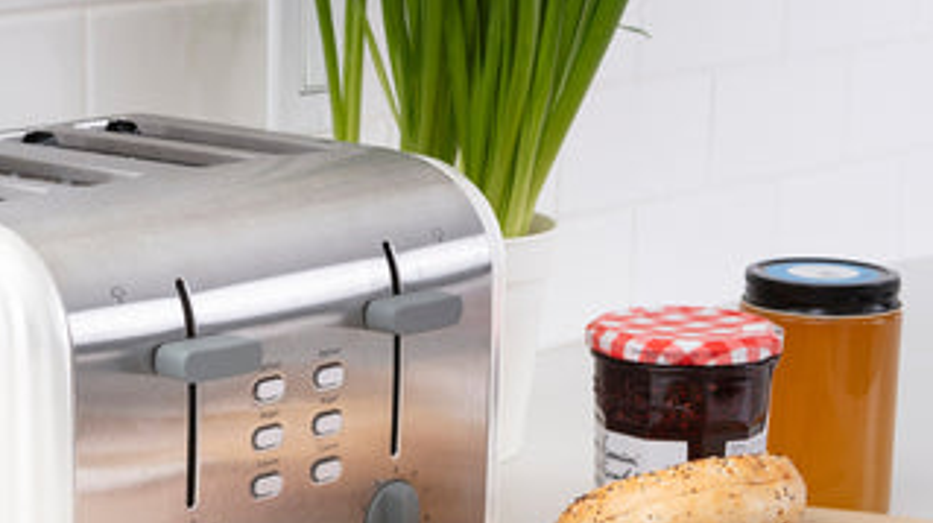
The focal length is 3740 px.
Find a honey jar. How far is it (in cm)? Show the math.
Location: (835, 372)
Edges: (817, 258), (855, 509)
Apparent size = sqrt((855 - 817)^2 + (509 - 258)^2) = 254 px
Actual size ≈ 11.6 cm
Depth = focal length * actual size / apparent size = 3740 * 11.6 / 254 = 170.8 cm
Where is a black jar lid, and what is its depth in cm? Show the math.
Location: (820, 287)
Edges: (747, 281), (896, 290)
Apparent size = sqrt((896 - 747)^2 + (290 - 281)^2) = 149 px
Actual size ≈ 6.8 cm
Depth = focal length * actual size / apparent size = 3740 * 6.8 / 149 = 170.7 cm
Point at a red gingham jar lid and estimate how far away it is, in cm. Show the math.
Location: (682, 337)
Edges: (589, 334), (779, 340)
Apparent size = sqrt((779 - 589)^2 + (340 - 334)^2) = 190 px
Actual size ≈ 8.2 cm
Depth = focal length * actual size / apparent size = 3740 * 8.2 / 190 = 161.4 cm
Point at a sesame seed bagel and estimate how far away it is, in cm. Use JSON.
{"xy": [680, 512], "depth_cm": 153.1}
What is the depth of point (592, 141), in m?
2.17
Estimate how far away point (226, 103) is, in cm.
192.6
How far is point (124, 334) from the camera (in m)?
1.45
